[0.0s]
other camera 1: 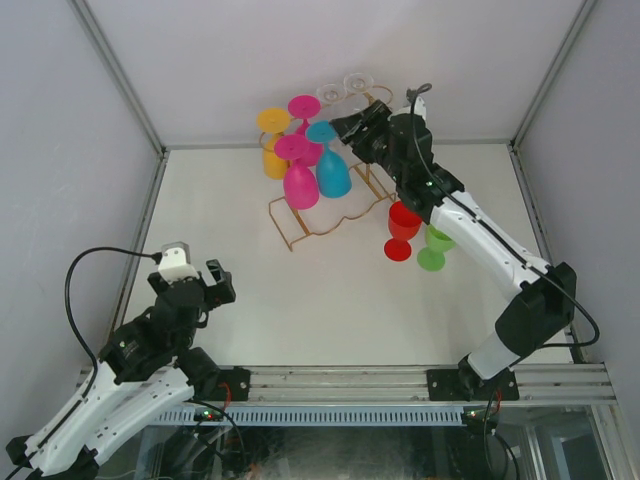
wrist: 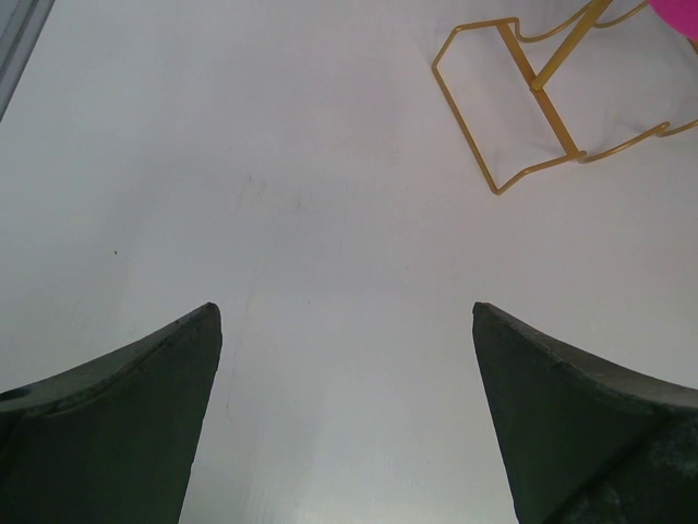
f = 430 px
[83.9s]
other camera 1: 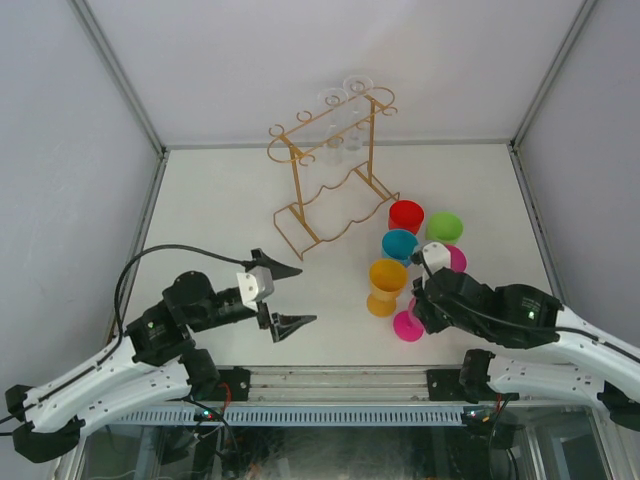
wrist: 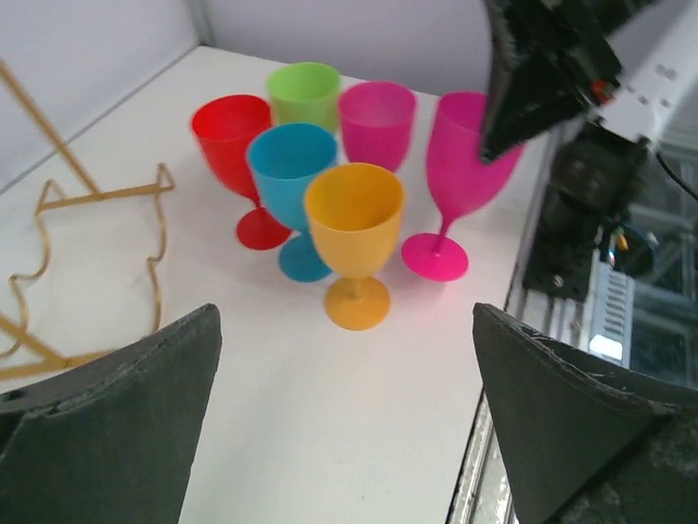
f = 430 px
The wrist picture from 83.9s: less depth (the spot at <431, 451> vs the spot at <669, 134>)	spot at <431, 451>
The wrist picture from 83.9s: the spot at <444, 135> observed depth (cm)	34.1
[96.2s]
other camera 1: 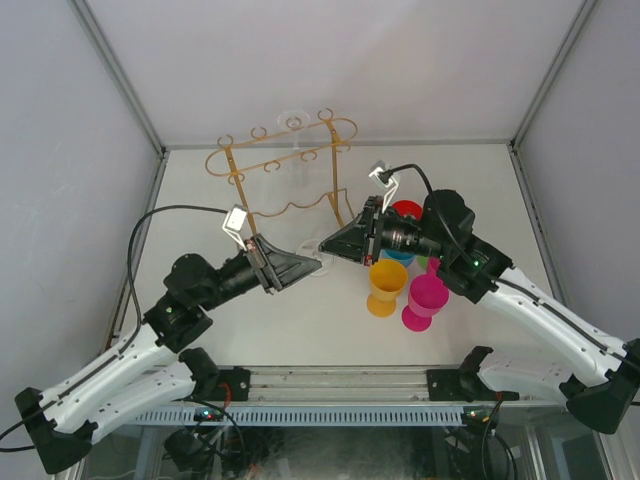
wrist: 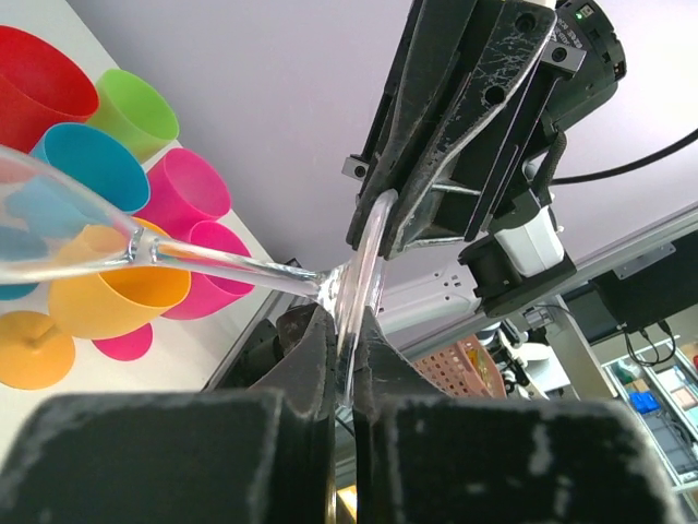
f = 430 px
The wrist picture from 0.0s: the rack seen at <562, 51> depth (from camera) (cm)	34.5
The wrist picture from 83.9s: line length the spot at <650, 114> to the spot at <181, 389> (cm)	46.8
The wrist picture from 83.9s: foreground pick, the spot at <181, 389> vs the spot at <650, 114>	spot at <181, 389>
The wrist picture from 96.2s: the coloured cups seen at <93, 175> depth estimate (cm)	36.2
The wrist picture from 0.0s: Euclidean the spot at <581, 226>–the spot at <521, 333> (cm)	34.2
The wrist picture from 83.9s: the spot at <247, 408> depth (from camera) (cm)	41.2
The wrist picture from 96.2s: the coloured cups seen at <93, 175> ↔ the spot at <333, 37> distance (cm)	48.7
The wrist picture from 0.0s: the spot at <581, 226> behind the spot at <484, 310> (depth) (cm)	26.3
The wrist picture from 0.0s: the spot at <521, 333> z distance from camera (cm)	11.2
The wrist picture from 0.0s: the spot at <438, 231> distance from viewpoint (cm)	37.6
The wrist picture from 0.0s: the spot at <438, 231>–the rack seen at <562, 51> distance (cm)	17.7
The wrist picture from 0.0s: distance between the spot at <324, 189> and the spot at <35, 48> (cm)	28.1
